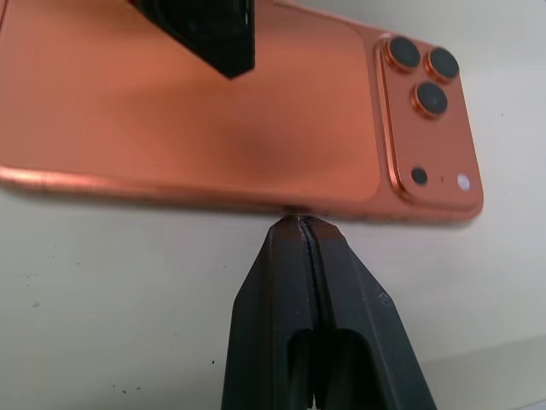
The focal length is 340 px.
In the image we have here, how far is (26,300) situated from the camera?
8.2cm

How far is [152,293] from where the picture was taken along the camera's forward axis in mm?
87

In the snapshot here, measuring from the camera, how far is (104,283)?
0.085 meters

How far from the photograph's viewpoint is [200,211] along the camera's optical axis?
3.48 inches

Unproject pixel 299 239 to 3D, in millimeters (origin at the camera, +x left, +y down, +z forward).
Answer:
(-7, 8, 75)

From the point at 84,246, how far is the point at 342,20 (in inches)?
4.42

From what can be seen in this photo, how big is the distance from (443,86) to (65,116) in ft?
0.416

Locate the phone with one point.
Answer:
(195, 111)

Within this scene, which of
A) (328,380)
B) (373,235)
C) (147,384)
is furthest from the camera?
(373,235)

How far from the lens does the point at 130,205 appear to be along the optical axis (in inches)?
3.37

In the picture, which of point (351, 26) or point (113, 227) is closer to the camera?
point (113, 227)

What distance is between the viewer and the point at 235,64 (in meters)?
0.081

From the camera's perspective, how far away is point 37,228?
0.080 m

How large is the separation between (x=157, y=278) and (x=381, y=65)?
0.103 meters

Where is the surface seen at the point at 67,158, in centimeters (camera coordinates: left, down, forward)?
(4.9, -1.1, 8.1)

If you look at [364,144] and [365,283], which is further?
[364,144]

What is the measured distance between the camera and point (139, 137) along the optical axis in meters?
0.085

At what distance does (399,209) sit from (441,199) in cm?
2.1
